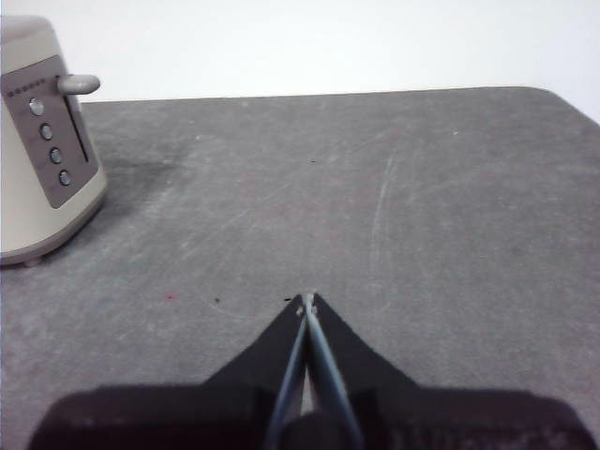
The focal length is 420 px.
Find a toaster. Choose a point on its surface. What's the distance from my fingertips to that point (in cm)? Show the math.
Where the fingertips would meet: pixel (310, 325), depth ≈ 12.3 cm
Toaster: pixel (52, 172), depth ≈ 35.2 cm
Ahead = object depth − fingertip depth = 35.2 − 12.3 = 22.9 cm
Right of the fingertips ≈ -21.1 cm
Down from the fingertips ≈ -7.2 cm
Total distance = √(ahead² + right² + down²) = √(22.9² + (-21.1)² + (-7.2)²) = 32.0 cm
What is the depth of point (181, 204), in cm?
44.1
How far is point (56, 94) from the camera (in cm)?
35.4
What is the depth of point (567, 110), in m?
0.609
